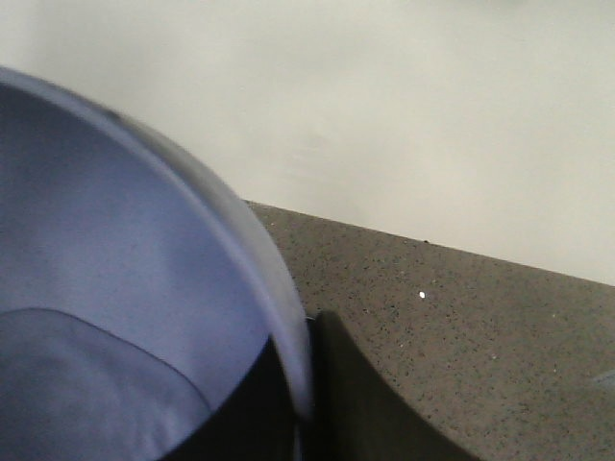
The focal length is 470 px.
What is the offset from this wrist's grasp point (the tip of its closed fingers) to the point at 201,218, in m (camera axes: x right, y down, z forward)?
(-0.029, -0.032, 0.005)

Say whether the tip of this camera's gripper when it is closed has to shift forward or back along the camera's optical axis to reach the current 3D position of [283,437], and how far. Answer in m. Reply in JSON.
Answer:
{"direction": "back", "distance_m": 0.049}

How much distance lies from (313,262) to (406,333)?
0.335 ft

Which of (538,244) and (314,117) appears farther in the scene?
(538,244)

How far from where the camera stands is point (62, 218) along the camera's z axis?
149 millimetres

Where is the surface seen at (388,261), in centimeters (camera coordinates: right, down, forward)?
(7.4, 3.9, 44.8)

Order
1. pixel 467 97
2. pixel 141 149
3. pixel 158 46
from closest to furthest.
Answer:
pixel 141 149 < pixel 158 46 < pixel 467 97

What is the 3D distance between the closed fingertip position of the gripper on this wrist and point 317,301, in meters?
0.29

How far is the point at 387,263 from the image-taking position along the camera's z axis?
446mm

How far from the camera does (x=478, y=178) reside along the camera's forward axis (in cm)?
40.7

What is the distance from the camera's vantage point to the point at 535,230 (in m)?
0.46

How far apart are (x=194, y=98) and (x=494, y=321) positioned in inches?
12.89

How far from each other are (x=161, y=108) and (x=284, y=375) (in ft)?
1.05

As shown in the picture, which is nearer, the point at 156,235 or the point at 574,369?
the point at 156,235

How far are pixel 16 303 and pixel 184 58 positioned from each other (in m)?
0.22

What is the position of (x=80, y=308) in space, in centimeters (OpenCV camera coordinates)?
(-7.7, 2.9, 15.7)

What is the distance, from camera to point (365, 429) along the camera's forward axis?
6.8 cm

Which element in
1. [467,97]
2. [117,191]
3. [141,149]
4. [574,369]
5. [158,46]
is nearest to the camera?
[141,149]

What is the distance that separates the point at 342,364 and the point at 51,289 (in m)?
0.12

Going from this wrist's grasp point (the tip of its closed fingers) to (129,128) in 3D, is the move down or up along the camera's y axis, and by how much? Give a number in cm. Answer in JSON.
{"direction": "up", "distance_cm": 5.5}

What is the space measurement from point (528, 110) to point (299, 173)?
0.19 m

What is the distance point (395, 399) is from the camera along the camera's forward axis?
76mm

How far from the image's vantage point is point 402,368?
1.275 ft

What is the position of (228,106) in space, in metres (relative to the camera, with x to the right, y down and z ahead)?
(-0.063, -0.087, 0.357)

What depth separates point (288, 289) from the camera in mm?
116

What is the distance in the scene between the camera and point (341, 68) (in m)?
0.33
